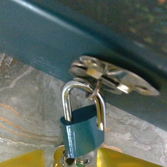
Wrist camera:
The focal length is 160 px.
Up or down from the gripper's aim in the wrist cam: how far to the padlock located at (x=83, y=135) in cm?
1.6 cm up
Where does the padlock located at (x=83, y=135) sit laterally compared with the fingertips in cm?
0.7 cm to the right
